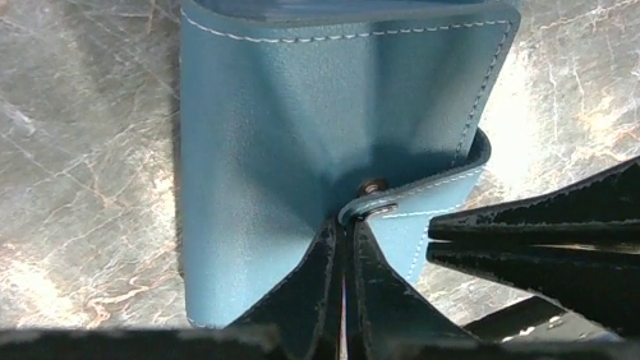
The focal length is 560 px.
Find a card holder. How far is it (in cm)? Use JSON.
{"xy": [341, 67], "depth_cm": 11.5}
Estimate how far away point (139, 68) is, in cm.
11.6
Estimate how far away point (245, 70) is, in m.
0.107
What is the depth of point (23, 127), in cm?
11.6
